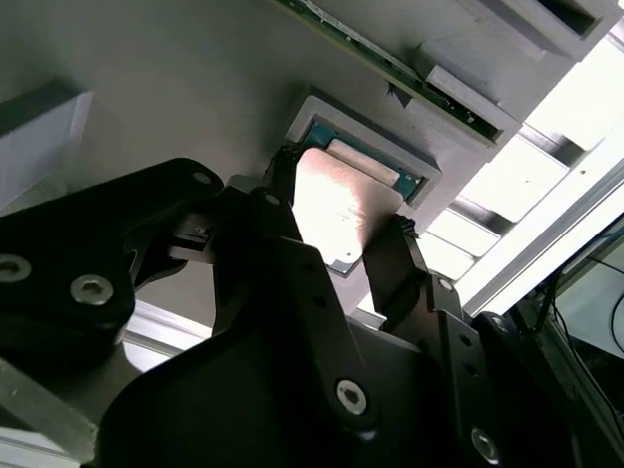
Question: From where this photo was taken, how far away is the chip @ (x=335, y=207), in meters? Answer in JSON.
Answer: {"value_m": 0.146}

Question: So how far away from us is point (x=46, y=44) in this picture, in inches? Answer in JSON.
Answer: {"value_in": 5.2}

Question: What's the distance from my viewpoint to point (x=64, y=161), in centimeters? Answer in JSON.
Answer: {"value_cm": 15.3}

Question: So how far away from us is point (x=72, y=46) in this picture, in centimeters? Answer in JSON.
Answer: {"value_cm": 13.2}

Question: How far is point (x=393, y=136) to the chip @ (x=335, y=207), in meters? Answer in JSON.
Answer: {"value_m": 0.034}

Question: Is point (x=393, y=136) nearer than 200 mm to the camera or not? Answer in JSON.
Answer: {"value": true}

